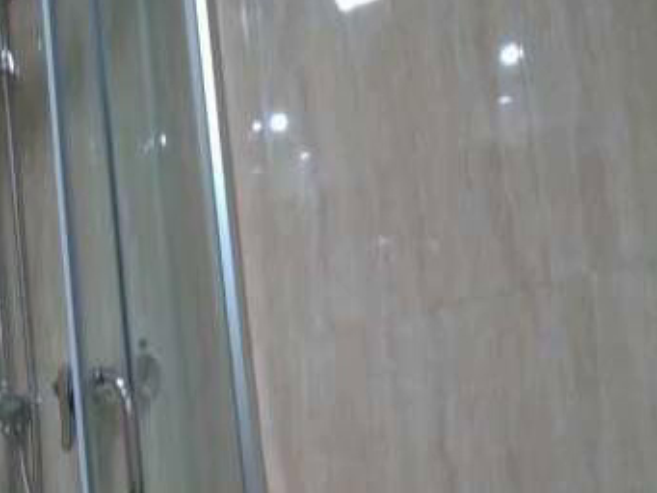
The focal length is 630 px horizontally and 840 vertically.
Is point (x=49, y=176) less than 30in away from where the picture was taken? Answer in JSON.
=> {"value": false}
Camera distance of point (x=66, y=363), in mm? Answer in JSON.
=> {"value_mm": 1290}
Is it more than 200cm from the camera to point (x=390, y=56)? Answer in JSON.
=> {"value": false}
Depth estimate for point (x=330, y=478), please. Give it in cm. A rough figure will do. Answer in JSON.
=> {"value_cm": 116}
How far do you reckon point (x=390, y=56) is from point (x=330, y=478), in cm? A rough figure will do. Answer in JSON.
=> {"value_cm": 61}
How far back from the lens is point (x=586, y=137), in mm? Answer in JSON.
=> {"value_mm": 1129}
